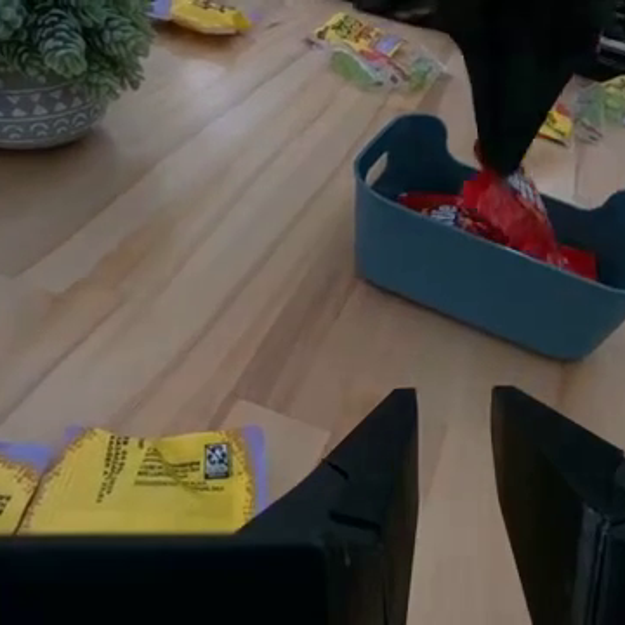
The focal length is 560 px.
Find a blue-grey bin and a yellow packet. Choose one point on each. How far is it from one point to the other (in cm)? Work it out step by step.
Blue-grey bin: at (554, 311), depth ≈ 26.1 cm
Yellow packet: at (176, 483), depth ≈ 19.0 cm
Difference in the image plane ≈ 15.9 cm
Depth difference = 26.1 − 19.0 = 7.1 cm
Distance = √(difference in the image plane² + depth difference²) = √(15.9² + 7.1²) = 17.4 cm
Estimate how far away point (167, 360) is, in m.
0.24
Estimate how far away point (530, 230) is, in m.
0.27
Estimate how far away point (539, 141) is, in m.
0.47
